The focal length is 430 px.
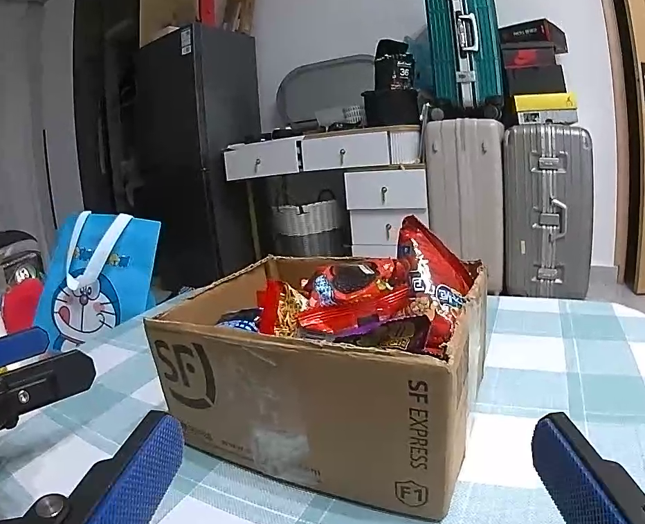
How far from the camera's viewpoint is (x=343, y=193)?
2.287m

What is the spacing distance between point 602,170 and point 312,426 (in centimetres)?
218.8

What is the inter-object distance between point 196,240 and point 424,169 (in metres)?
1.331

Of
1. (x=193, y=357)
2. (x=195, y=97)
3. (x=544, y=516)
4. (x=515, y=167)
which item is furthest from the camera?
(x=195, y=97)

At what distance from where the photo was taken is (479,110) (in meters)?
1.674

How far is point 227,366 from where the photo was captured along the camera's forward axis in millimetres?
247

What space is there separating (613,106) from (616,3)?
0.577 metres

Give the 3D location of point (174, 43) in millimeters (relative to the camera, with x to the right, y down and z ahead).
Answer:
(-862, -1261, 2109)

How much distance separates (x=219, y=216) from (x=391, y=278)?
213.6cm

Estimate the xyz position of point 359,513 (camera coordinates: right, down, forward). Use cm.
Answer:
(2.0, 15.3, 22.7)

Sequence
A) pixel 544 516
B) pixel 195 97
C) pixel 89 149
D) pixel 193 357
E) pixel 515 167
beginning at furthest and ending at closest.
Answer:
pixel 89 149
pixel 195 97
pixel 515 167
pixel 193 357
pixel 544 516

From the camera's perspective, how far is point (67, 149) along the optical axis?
286.9 centimetres

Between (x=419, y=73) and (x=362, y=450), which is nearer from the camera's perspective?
(x=362, y=450)

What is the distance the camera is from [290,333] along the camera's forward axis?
0.873 feet

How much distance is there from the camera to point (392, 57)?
178.9 cm

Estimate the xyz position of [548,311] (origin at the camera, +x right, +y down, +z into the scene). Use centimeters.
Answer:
(28.9, 5.9, 48.9)

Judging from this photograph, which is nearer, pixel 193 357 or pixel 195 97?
pixel 193 357

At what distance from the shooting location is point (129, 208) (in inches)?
106.94

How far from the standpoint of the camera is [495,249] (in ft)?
5.611

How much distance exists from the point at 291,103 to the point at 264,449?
2428 mm

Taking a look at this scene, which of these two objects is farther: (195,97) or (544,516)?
(195,97)

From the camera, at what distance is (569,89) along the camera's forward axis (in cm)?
175.6

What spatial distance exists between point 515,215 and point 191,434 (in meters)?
1.644
